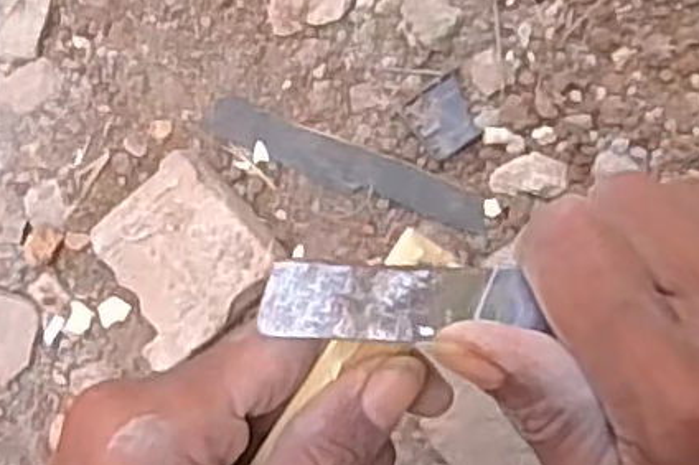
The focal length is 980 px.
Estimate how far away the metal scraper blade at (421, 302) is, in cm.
21.9
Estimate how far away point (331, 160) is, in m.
0.541
